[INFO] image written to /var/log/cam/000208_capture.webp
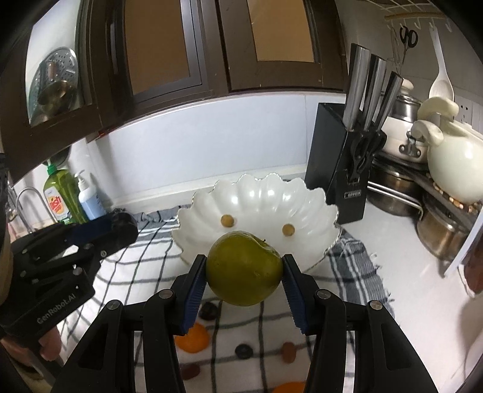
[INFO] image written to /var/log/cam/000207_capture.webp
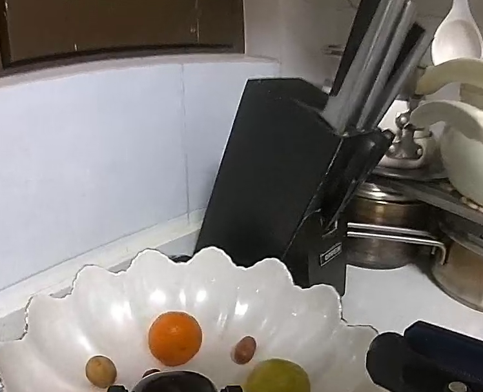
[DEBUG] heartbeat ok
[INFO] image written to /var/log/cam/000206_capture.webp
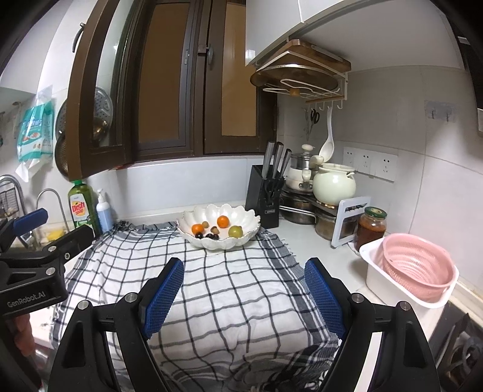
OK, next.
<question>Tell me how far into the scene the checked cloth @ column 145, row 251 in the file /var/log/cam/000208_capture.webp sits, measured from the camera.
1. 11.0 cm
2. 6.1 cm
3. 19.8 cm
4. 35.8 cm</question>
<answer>4</answer>
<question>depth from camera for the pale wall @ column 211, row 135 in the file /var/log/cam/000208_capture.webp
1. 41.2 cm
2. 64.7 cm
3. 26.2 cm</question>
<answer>1</answer>
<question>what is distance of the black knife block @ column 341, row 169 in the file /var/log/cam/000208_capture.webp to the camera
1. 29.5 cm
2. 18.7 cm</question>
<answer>1</answer>
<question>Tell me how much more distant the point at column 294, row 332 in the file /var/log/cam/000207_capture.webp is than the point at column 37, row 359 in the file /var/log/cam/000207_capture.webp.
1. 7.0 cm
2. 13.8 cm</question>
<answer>1</answer>
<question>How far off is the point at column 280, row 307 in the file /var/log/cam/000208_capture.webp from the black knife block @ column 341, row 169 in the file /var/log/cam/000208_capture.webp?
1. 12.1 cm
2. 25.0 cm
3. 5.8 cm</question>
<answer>2</answer>
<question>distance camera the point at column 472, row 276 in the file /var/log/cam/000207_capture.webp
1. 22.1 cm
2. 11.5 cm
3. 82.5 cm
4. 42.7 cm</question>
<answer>4</answer>
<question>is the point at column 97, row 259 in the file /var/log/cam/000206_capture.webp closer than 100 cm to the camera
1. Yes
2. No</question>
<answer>1</answer>
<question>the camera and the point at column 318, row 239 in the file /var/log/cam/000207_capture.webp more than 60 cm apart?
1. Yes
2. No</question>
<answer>2</answer>
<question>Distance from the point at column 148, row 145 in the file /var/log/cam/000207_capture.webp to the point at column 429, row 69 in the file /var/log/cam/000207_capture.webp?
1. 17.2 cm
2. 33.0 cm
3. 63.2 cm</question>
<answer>2</answer>
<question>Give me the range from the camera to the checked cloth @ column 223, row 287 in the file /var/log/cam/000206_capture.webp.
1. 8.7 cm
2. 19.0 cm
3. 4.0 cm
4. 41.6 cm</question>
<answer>4</answer>
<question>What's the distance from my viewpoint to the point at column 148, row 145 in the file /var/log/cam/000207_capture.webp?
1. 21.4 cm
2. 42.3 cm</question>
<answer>2</answer>
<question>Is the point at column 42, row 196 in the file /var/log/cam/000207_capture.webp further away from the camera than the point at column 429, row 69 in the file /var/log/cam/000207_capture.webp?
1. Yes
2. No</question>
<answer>2</answer>
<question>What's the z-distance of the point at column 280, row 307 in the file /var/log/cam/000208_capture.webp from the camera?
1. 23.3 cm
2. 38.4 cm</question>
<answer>1</answer>
